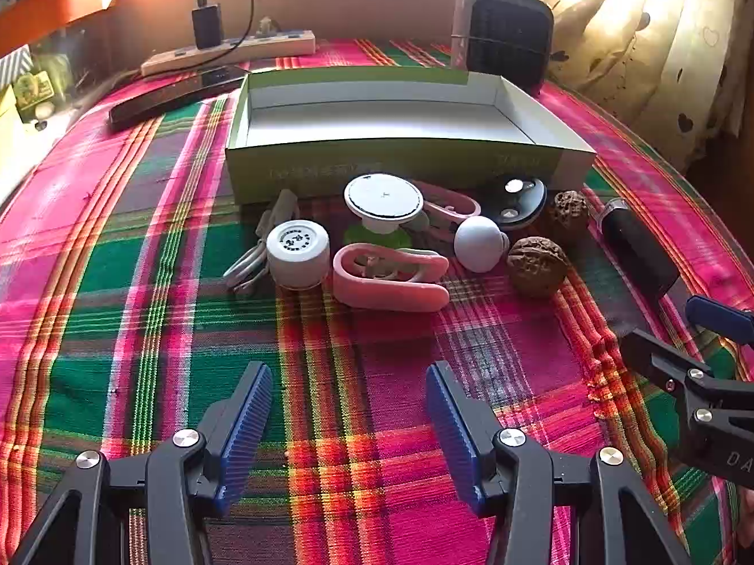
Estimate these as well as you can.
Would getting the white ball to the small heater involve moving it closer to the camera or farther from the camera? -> Farther.
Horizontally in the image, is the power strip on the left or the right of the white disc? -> Left.
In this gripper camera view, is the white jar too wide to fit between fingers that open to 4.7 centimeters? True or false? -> False.
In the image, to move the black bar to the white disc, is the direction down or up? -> Down.
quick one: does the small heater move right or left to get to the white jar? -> Left.
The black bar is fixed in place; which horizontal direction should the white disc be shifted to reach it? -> Left.
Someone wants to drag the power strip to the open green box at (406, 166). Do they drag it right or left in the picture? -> Right.
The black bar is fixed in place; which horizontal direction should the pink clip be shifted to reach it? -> Left.
